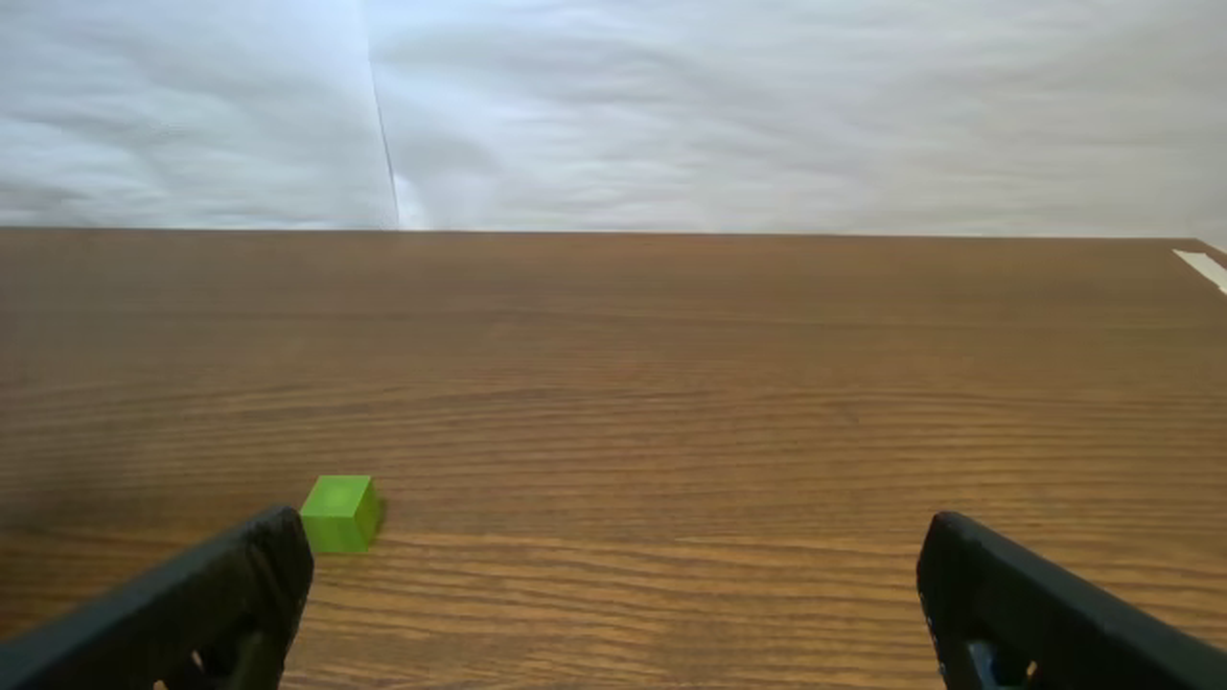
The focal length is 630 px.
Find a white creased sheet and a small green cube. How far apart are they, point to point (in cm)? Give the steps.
White creased sheet: at (188, 115), depth ≈ 58.3 cm
Small green cube: at (338, 510), depth ≈ 28.8 cm
Offset in the image plane ≈ 39.9 cm
Depth offset = 58.3 − 28.8 = 29.5 cm
Distance = √(offset in the image plane² + depth offset²) = √(39.9² + 29.5²) = 49.6 cm
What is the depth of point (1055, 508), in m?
0.325
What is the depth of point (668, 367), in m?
0.436
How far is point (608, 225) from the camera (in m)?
0.634
